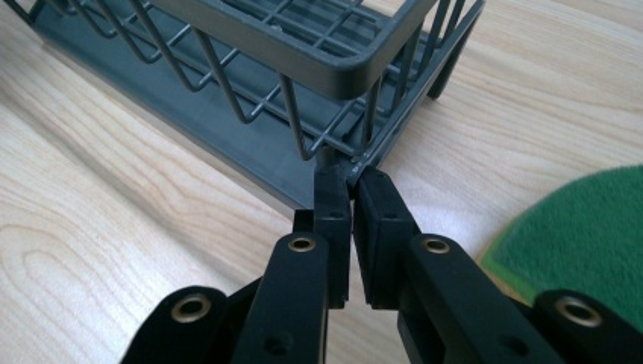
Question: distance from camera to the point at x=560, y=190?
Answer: 0.123m or so.

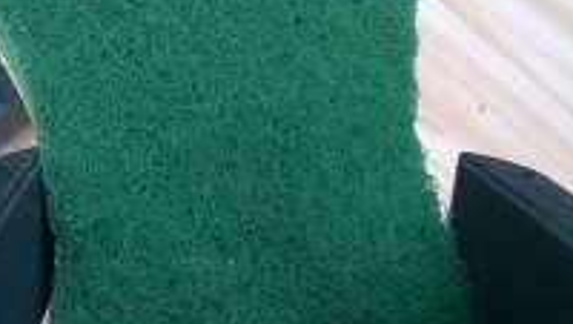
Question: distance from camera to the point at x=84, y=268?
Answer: 0.078m or so.

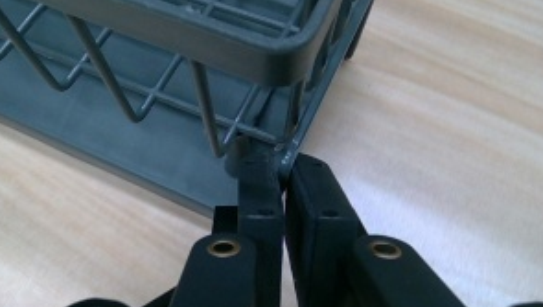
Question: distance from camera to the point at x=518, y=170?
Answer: 0.165m or so.

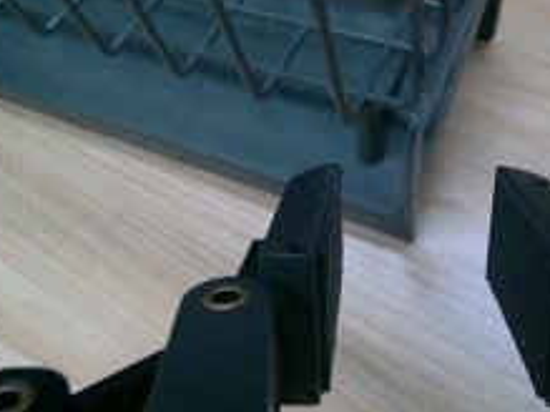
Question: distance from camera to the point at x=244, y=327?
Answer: 0.068m or so.

